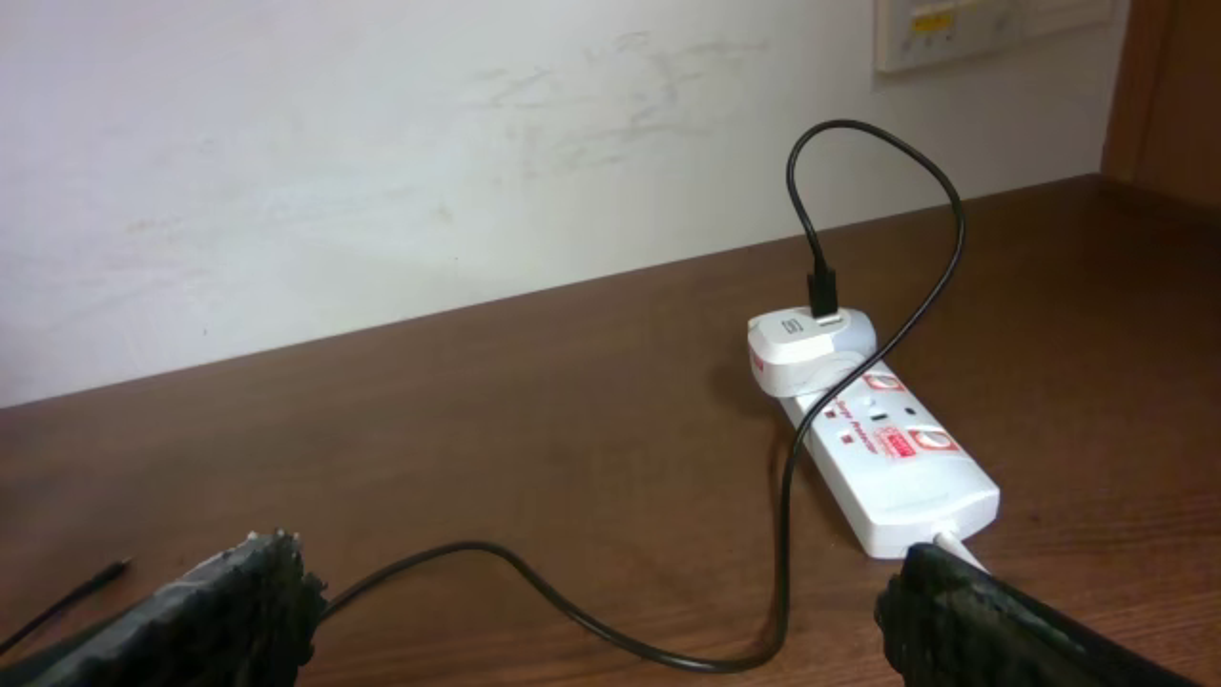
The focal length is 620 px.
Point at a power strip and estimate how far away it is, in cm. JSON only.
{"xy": [912, 489], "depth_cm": 28.4}
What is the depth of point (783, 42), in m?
0.541
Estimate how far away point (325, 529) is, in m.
0.375
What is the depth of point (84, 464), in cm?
49.6
